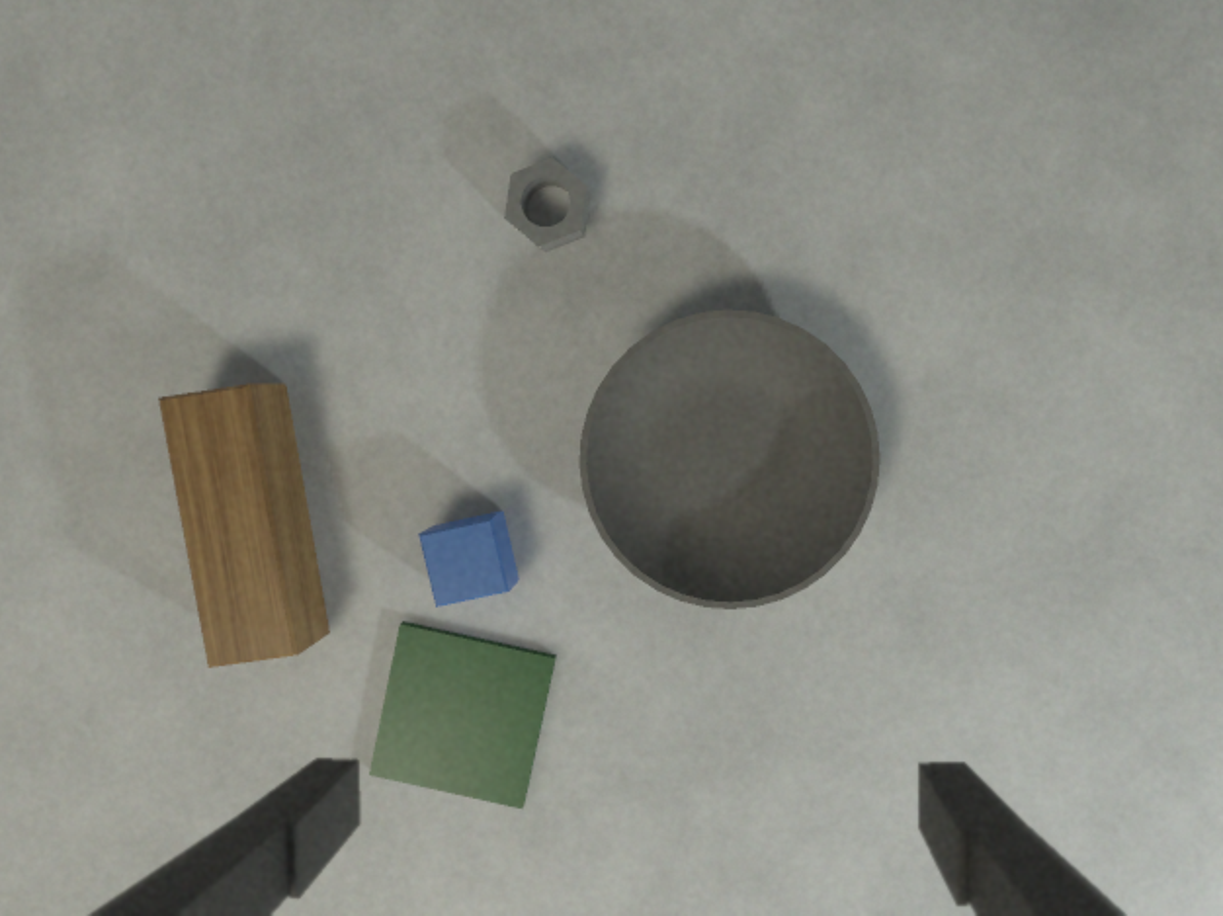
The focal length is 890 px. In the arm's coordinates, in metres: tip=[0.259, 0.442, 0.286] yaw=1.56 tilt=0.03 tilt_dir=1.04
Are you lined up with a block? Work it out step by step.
Block: pixel (469, 559)
Going straight down, the gripper lands at: (670, 514)
Error right in the picture: about -0.084 m
Error up in the picture: about -0.015 m
Picture right, in the arm's axes = (cos(yaw), sin(yaw)) = (cos(1.56), sin(1.56)) = (0.011, 1.000)
Picture up, in the arm's axes = (-sin(yaw), cos(yaw)) = (-1.000, 0.011)
Move = error right * picture right + error up * picture up = -0.084 * (0.011, 1.000) + (-0.015) * (-1.000, 0.011) = (0.014, -0.084) m
Target = tip + move = (0.259, 0.442) + (0.014, -0.084) = (0.273, 0.358) m
Distance to move = sqrt(0.014^2 + (-0.084)^2) = 0.085 m
Lined up (within 0.02 m)? 0.085 >= 0.02, so no
